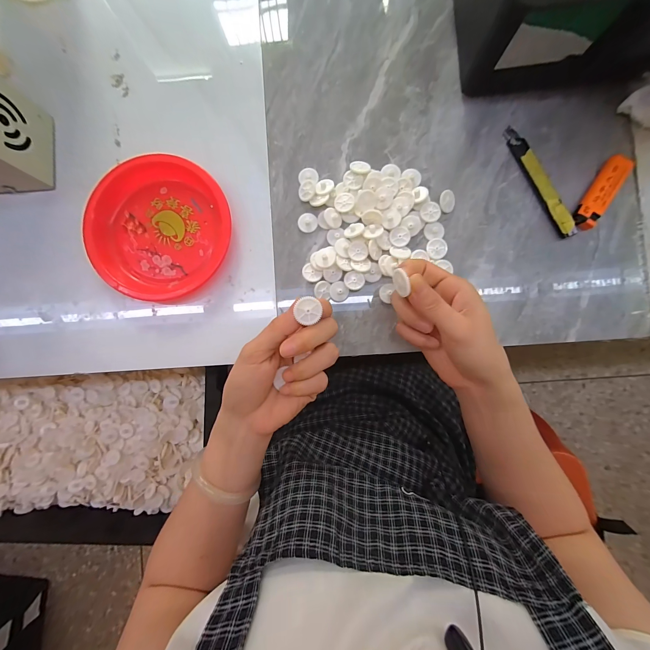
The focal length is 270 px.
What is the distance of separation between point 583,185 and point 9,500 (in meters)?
0.905

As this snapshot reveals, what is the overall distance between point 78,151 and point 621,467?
172.1 cm

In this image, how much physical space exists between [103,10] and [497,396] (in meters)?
0.589

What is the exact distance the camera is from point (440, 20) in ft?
1.014

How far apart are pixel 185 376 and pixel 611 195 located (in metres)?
0.583

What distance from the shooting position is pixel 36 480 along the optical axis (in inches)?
17.03

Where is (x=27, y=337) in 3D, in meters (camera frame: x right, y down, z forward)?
(-0.334, 0.014, 0.308)

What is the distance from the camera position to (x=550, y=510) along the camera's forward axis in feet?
0.862

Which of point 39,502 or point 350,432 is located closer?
point 350,432

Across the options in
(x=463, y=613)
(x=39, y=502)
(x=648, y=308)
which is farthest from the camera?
(x=39, y=502)

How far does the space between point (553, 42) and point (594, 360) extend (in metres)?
1.230

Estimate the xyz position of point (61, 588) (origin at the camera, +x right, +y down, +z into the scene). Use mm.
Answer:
(-1020, 1019, 1062)

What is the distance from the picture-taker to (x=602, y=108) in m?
0.300

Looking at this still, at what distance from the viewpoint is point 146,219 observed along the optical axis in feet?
1.005

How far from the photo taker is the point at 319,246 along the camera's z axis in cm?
30.3

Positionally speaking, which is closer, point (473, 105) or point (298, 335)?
point (298, 335)

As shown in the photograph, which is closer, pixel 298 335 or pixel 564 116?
pixel 298 335

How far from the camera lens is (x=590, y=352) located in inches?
41.53

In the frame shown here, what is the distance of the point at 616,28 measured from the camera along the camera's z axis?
9.52 inches

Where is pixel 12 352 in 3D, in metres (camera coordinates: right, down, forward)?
(-0.352, 0.031, 0.309)

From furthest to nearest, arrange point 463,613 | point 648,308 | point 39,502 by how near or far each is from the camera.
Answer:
point 39,502 → point 648,308 → point 463,613

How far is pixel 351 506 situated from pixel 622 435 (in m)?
1.372

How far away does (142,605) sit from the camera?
25.6 cm
